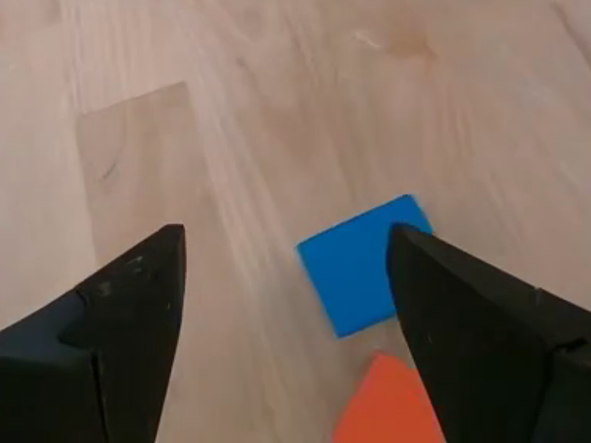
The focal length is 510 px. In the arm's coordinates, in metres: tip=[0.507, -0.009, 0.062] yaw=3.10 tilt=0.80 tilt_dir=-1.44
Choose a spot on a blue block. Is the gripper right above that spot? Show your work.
Blue block: pixel (367, 283)
Where the gripper would land: (301, 303)
Error right in the picture ≈ 0.020 m
Error up in the picture ≈ 0.001 m
Picture right, in the arm's axes = (cos(yaw), sin(yaw)) = (cos(3.10), sin(3.10)) = (-0.999, 0.042)
Picture up, in the arm's axes = (-sin(yaw), cos(yaw)) = (-0.042, -0.999)
Move = error right * picture right + error up * picture up = 0.020 * (-0.999, 0.042) + 0.001 * (-0.042, -0.999) = (-0.020, 0.000) m
Target = tip + move = (0.507, -0.009) + (-0.020, 0.000) = (0.487, -0.009) m
Length of the move = sqrt((-0.020)^2 + 0.000^2) = 0.02000 m
Lined up (within 0.02 m)? 0.02000 >= 0.02, so no
